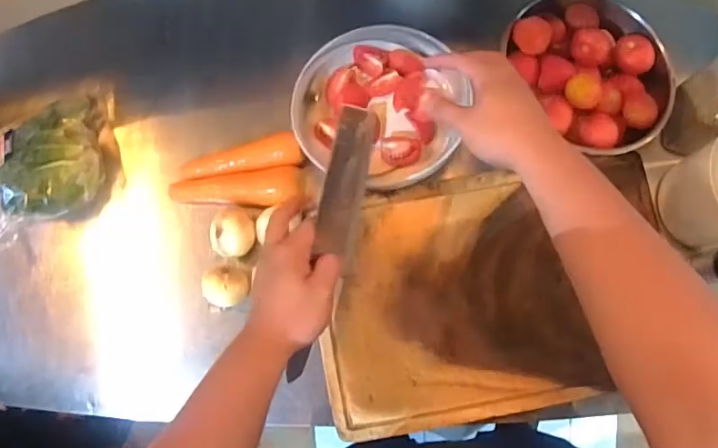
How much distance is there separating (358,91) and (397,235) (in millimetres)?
200

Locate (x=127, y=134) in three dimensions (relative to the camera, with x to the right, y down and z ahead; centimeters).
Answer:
(-82.2, -32.7, 186.1)

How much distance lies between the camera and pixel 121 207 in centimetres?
189.4

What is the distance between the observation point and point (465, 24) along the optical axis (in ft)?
2.840

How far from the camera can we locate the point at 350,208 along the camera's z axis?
0.593 meters

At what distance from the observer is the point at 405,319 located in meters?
0.667

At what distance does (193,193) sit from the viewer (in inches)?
28.73

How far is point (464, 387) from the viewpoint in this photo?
649 mm

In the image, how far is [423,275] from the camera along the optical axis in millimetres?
674

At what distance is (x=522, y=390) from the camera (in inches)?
25.53

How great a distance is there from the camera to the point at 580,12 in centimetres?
66.3

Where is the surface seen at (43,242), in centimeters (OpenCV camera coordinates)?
(-47.8, 1.8, 75.3)

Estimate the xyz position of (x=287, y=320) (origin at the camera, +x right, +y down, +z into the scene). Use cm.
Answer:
(-6.7, 8.8, 51.4)
